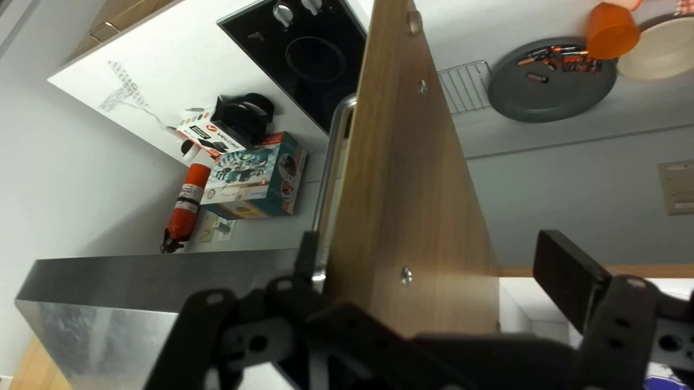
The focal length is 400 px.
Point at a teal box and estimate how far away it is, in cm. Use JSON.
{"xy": [254, 178], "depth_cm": 125.4}
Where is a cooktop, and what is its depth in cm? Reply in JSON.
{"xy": [304, 54], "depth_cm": 94.3}
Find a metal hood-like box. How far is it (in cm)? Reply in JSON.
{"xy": [162, 279], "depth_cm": 55.2}
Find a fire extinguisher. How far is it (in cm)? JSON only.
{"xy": [187, 206], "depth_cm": 145.5}
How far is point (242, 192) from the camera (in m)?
1.257
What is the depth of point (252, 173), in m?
1.270
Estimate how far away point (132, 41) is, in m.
1.015
